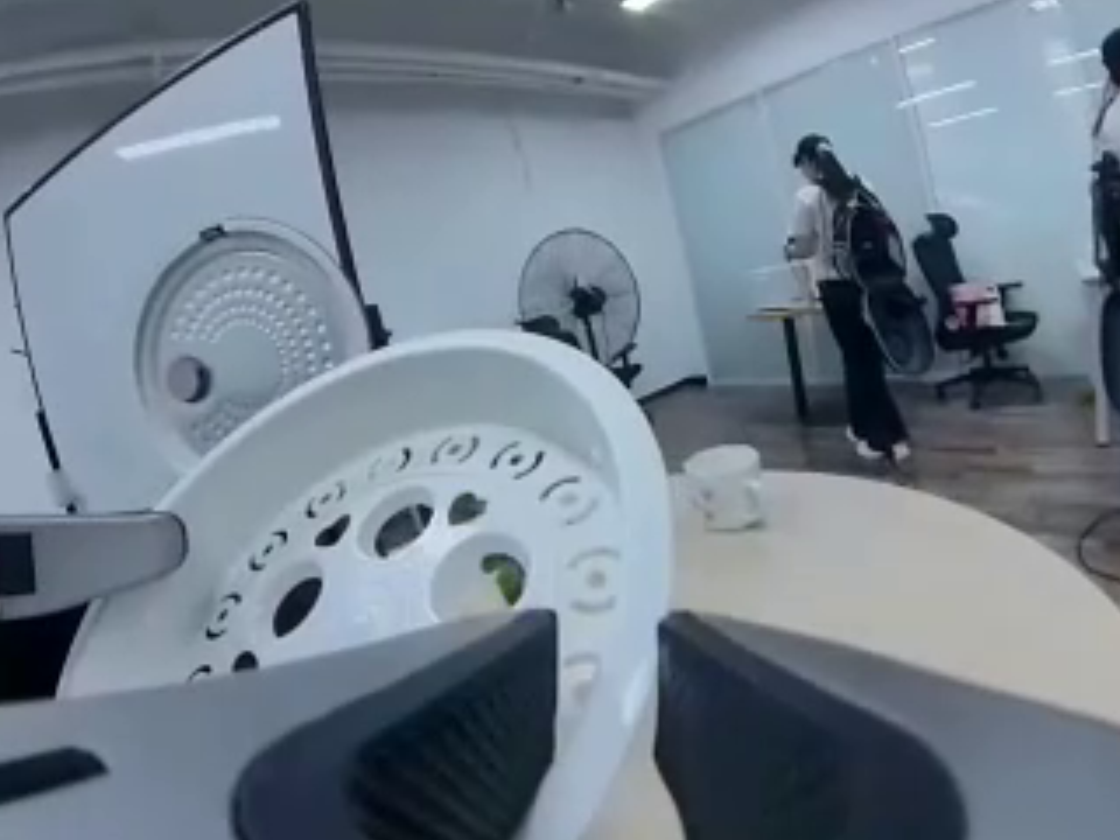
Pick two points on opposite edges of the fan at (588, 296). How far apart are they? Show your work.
Real size: about 71.5 cm
Edges: (525, 263), (639, 324)
Apparent size = sqrt((639 - 525)^2 + (324 - 263)^2) = 129 px
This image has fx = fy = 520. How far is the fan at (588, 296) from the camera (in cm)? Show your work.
Distance from the camera = focal length * real size / apparent size = 520 * 71.5 / 129 = 288.2 cm
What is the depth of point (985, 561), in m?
0.444
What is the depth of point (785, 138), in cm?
373.5
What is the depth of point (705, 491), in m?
0.653
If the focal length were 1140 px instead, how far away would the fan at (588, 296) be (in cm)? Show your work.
Distance from the camera = focal length * real size / apparent size = 1140 * 71.5 / 129 = 631.9 cm
